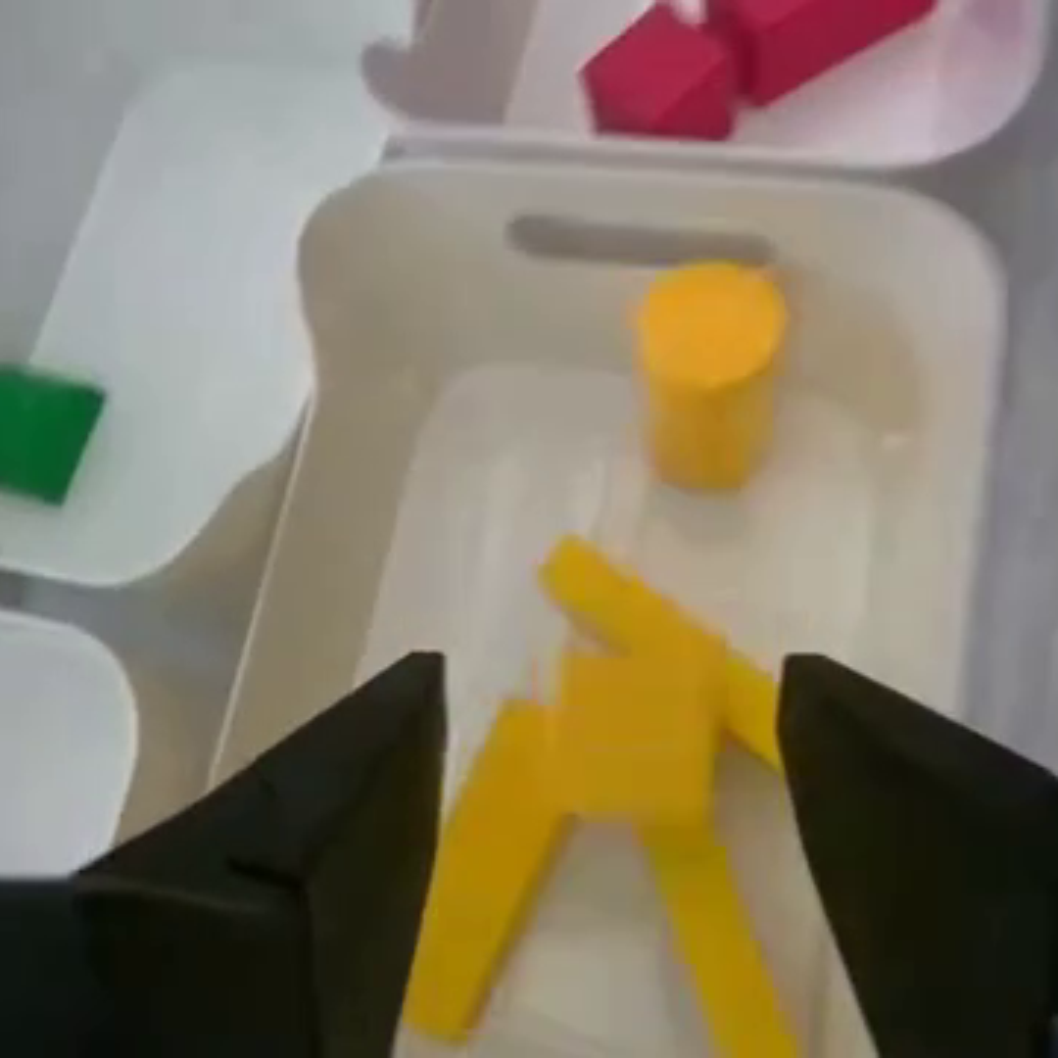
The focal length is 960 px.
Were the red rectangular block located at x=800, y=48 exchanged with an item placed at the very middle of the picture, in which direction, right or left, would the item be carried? right
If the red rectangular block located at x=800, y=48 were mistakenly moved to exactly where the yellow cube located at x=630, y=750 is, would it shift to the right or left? left
